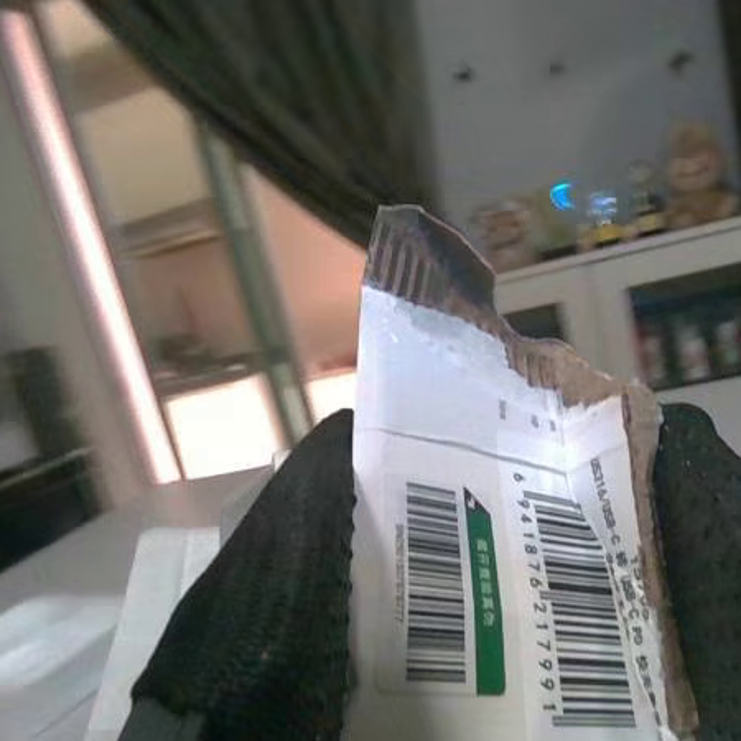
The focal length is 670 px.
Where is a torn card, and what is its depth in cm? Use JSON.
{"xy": [493, 575], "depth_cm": 8.9}
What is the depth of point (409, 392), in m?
0.107
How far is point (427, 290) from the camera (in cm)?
12.0
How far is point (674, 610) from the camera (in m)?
0.083
